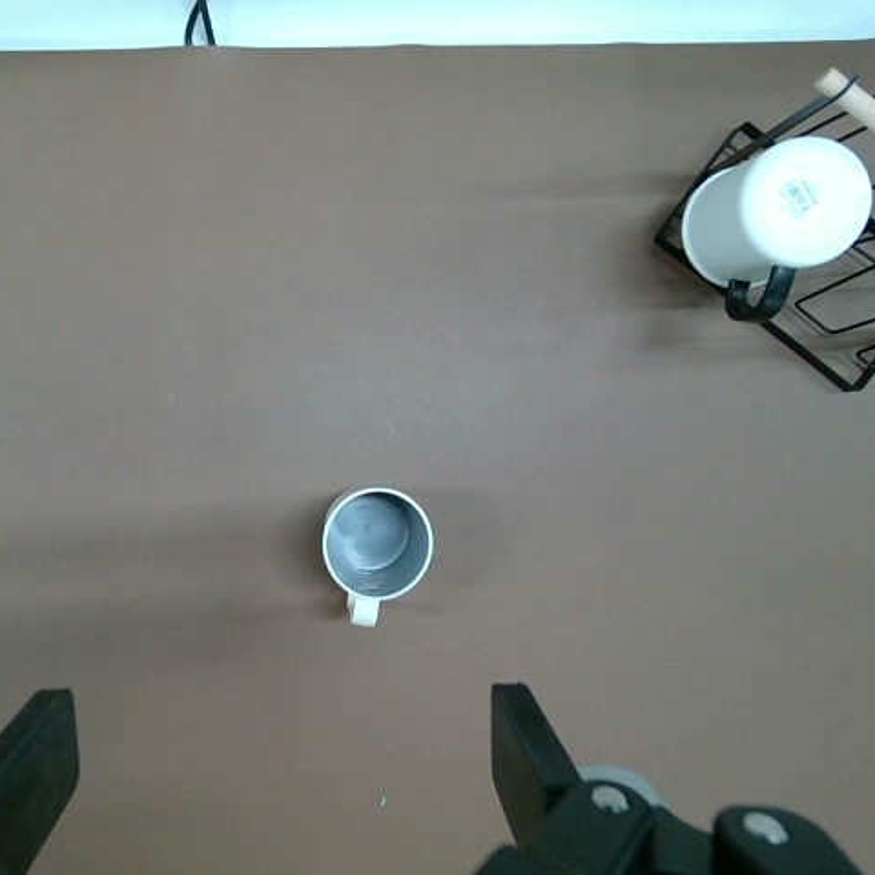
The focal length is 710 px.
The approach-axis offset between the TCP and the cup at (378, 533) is 0.438 m.
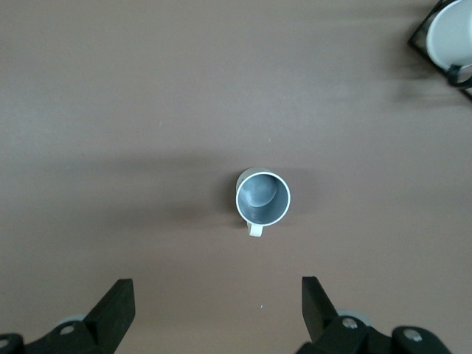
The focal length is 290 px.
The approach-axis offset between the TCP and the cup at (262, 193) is 0.353 m.
